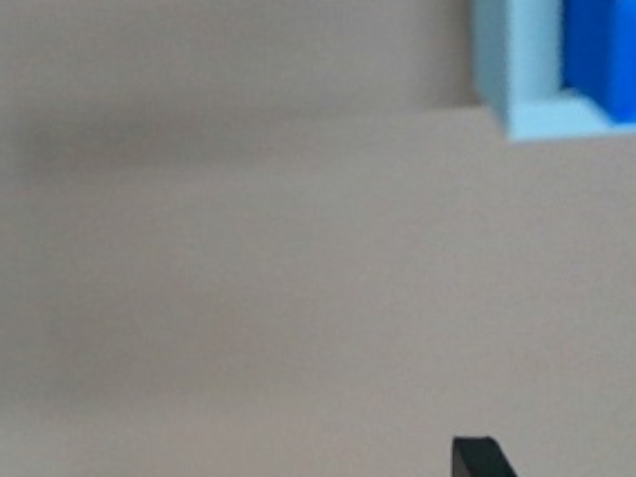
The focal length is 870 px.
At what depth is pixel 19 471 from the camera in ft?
1.73

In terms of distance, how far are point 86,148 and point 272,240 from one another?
110mm

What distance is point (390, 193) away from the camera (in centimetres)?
45.6

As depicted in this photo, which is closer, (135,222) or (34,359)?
(135,222)

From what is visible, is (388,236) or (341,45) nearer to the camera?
(341,45)

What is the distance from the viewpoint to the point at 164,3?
1.354 ft

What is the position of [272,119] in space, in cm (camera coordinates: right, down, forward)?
(-2.4, -6.1, 43.9)

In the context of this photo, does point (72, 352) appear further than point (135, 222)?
Yes

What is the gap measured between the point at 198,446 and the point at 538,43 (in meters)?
0.31

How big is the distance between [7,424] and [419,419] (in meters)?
0.24

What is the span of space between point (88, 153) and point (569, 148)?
24.9cm

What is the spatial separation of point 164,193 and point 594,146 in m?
0.22

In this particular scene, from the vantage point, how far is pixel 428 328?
48.9 cm

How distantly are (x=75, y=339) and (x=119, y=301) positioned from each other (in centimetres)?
3.7

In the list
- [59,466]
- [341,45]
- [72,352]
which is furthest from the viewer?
[59,466]

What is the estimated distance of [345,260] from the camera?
471mm

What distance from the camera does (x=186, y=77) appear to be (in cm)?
42.8

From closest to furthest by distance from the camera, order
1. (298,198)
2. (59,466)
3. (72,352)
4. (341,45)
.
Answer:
1. (341,45)
2. (298,198)
3. (72,352)
4. (59,466)

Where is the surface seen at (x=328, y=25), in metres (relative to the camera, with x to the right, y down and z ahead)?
(0.005, -0.105, 0.419)

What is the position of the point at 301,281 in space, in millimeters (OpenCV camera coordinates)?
(-10, 22, 476)

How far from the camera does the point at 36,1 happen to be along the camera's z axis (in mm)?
411

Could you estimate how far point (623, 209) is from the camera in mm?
462

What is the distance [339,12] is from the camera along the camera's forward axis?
417 millimetres
